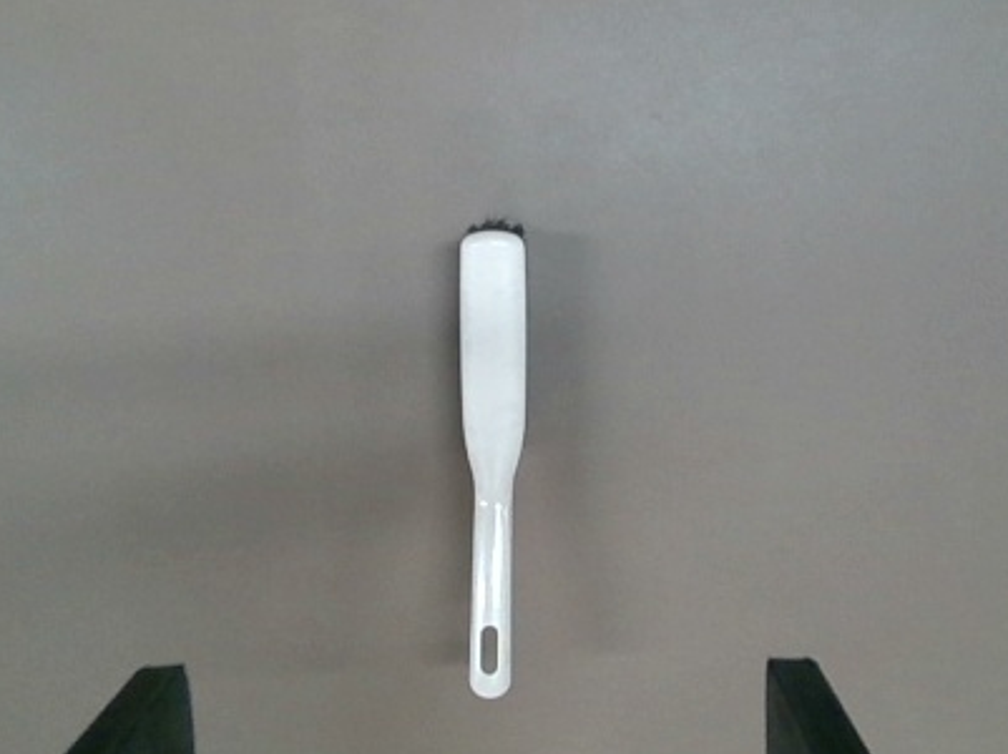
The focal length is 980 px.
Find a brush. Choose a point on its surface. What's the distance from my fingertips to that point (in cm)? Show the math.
Where the fingertips would meet: at (480, 677), depth ≈ 16.4 cm
Brush: at (491, 250), depth ≈ 57.5 cm
Ahead = object depth - fingertip depth = 57.5 - 16.4 = 41.1 cm
Right of the fingertips ≈ -2.0 cm
Down from the fingertips ≈ -10.3 cm
Distance = sqrt(ahead^2 + right^2 + down^2) = sqrt(41.1^2 + (-2.0)^2 + (-10.3)^2) = 42.4 cm
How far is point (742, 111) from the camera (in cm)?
61.1
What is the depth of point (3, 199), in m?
0.619
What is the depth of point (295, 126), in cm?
61.3
